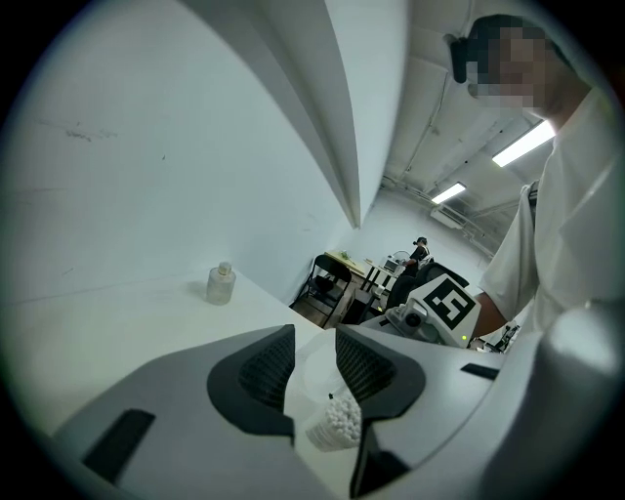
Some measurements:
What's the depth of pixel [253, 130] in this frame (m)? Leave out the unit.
0.33
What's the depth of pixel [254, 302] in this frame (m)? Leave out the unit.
0.41
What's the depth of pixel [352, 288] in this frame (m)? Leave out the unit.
2.89
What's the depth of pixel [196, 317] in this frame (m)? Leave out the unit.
0.26
